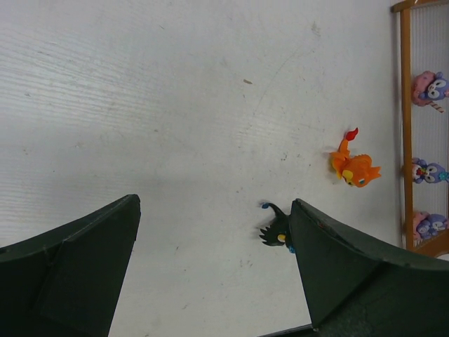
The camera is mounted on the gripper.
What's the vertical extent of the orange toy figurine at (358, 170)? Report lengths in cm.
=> Its top is 6.2 cm up.
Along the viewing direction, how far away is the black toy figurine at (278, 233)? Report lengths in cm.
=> The depth is 35.2 cm.
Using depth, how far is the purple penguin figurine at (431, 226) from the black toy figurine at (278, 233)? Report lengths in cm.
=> Straight line: 38.6 cm.
